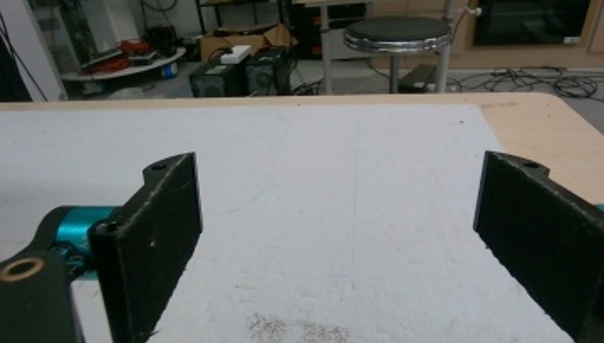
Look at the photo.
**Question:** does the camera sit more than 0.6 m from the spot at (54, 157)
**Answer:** no

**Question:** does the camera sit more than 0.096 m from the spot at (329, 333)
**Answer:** yes

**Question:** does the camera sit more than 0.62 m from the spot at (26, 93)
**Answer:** yes

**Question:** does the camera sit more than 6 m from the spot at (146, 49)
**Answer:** no

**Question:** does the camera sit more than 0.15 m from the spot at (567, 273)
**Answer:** no

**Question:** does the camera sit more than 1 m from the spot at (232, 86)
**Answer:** yes

